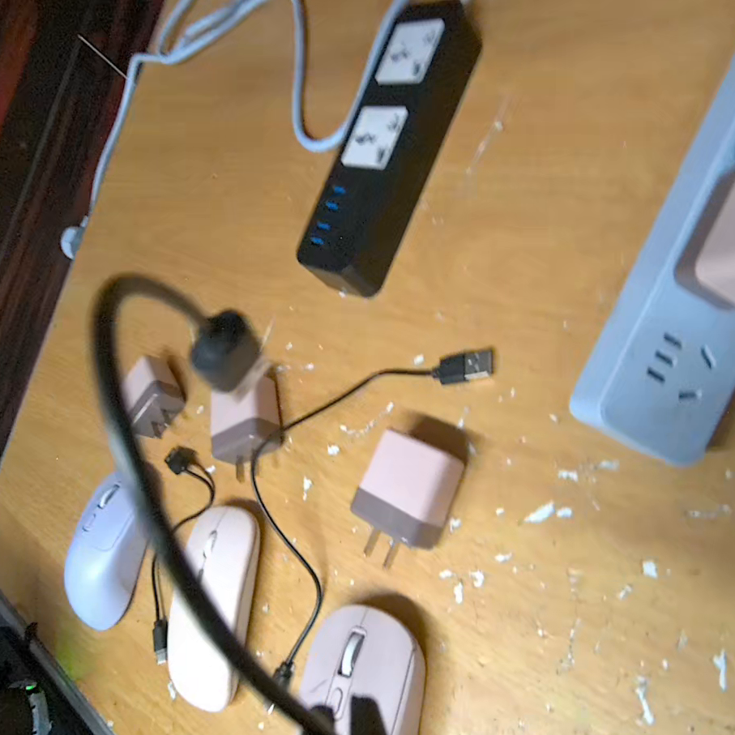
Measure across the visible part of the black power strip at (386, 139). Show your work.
Physical size ≈ 5.2 cm
Opposite edges: (353, 125), (435, 160)
Apparent size = sqrt((435 - 353)^2 + (160 - 125)^2) = 89 px
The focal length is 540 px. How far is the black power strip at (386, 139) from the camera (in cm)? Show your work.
Depth = focal length * physical size / apparent size = 540 * 5.2 / 89 = 31.6 cm
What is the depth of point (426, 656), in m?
0.260
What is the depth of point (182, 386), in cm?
42.0
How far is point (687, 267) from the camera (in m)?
0.184
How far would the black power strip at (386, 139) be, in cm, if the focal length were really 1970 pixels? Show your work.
Depth = focal length * physical size / apparent size = 1970 * 5.2 / 89 = 115.1 cm
